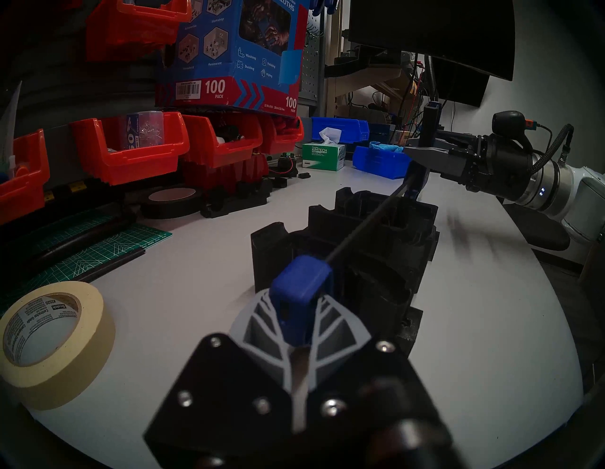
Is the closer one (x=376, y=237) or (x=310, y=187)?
(x=376, y=237)

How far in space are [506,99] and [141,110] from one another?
278.4 centimetres

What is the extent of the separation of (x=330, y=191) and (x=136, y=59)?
43.5 centimetres

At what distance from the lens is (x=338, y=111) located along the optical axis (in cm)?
115.1

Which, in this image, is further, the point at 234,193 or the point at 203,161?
the point at 234,193

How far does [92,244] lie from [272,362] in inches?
12.92

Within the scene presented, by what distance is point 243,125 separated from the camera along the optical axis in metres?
0.37

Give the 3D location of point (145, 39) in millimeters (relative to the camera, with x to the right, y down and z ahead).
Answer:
(-189, -238, 215)

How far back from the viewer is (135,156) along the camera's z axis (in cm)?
21.9

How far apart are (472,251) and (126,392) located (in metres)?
0.38

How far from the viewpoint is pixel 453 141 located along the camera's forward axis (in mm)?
318

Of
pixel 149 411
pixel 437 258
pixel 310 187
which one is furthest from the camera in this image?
pixel 310 187

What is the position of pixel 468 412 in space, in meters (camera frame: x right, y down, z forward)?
(0.098, 0.104, 0.108)

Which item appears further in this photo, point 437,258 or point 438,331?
point 437,258

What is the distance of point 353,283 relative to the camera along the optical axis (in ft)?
0.46

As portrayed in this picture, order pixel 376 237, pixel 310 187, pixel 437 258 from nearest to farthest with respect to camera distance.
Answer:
pixel 376 237, pixel 437 258, pixel 310 187

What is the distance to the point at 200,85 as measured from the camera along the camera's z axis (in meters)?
0.29

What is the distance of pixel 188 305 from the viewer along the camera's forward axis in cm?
18.6

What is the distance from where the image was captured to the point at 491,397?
0.11m

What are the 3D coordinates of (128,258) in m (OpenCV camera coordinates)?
(-0.195, 0.025, 0.237)

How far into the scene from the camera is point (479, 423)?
0.10 metres

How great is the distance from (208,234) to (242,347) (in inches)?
9.88

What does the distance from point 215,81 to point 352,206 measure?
0.24 meters
